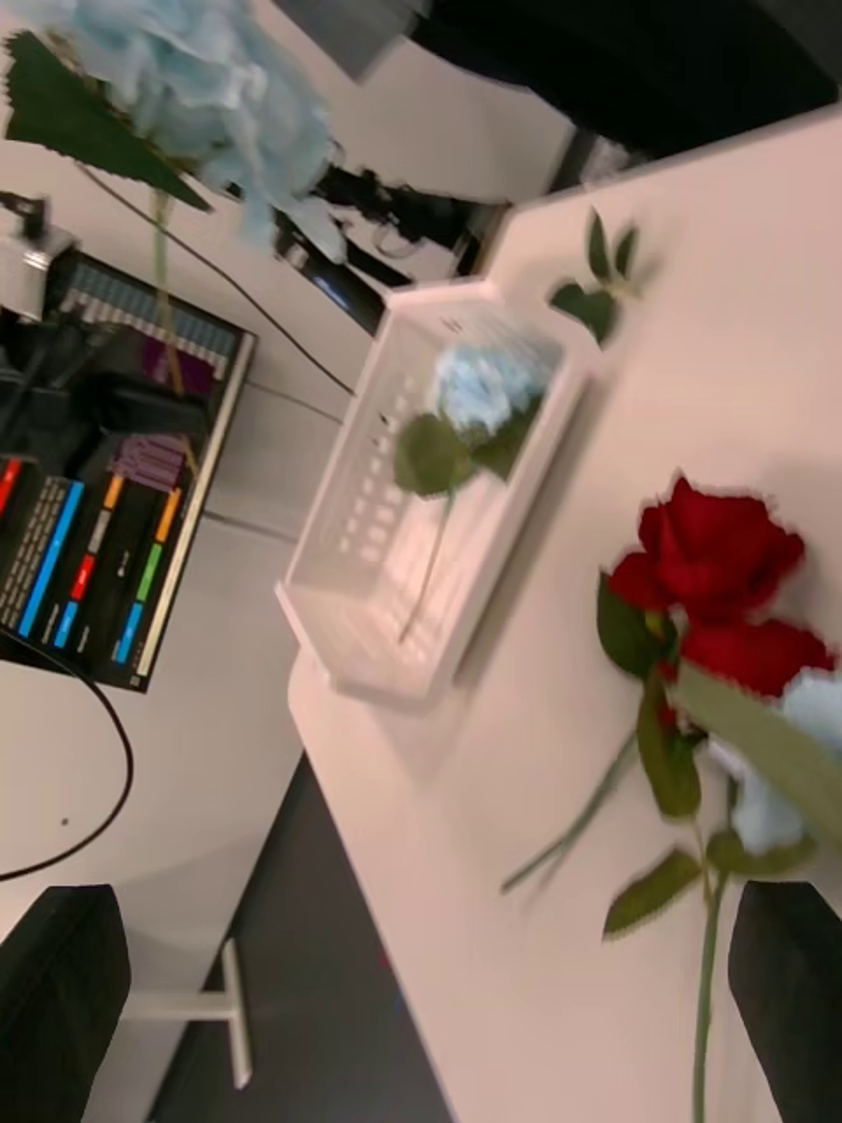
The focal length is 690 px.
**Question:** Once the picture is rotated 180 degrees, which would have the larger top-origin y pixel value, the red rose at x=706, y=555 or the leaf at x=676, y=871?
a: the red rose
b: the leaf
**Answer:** a

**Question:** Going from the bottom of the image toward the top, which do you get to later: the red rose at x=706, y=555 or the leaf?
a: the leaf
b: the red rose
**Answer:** b

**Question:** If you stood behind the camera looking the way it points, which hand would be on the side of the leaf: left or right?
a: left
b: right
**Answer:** b

